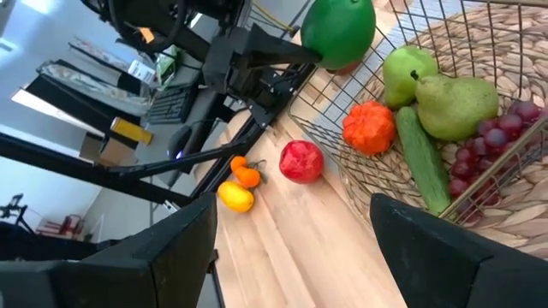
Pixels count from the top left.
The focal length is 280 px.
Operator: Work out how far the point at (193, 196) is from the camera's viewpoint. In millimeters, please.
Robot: Approximately 804 millimeters.
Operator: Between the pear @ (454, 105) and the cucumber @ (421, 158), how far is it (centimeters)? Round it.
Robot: Roughly 7 centimeters in a straight line.
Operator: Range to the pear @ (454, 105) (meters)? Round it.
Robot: Around 0.31 meters.
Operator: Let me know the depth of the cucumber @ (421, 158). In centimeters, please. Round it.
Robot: It's roughly 34 centimeters from the lens.
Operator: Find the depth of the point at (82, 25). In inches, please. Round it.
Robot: Maybe 197 inches.
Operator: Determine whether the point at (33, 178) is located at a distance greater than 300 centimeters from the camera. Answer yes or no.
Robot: Yes.
